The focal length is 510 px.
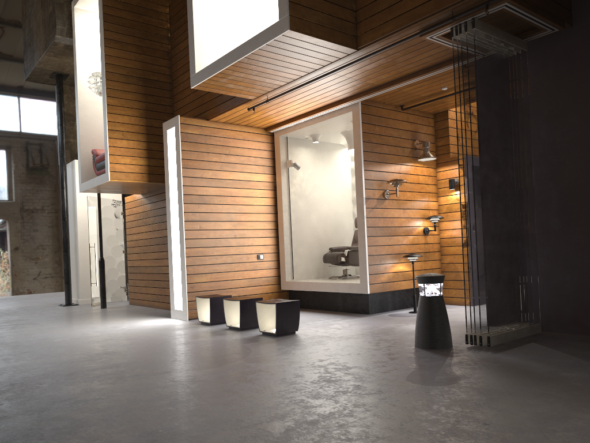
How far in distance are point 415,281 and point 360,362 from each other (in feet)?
12.3

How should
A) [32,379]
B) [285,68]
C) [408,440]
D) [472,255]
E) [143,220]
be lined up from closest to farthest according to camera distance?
[408,440], [32,379], [472,255], [285,68], [143,220]

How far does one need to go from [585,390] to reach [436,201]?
5278 mm

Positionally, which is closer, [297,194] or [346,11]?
[346,11]

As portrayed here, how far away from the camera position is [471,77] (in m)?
4.69

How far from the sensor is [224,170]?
812 centimetres

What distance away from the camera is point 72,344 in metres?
5.95

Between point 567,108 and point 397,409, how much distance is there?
3812mm

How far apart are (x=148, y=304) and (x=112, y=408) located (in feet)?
22.6

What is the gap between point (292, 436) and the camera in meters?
2.66

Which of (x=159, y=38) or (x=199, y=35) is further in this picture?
(x=159, y=38)

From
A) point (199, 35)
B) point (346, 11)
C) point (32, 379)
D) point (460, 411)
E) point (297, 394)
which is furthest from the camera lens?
point (199, 35)

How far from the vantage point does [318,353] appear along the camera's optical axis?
4.77 meters

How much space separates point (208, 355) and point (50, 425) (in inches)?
79.1

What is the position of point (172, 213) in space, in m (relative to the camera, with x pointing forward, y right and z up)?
(7.92, -1.90, 0.52)

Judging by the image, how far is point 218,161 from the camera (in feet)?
26.4

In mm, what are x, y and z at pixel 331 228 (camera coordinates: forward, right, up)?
(9290, 666, 344)

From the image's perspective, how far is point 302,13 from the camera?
497 cm

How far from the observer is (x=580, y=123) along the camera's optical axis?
5.04m

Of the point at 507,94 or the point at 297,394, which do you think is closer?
the point at 297,394

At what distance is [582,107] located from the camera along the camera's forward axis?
5020 mm

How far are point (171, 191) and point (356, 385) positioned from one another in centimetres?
527

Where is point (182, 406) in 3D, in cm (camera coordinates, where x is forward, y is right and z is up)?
(326, -72, -102)
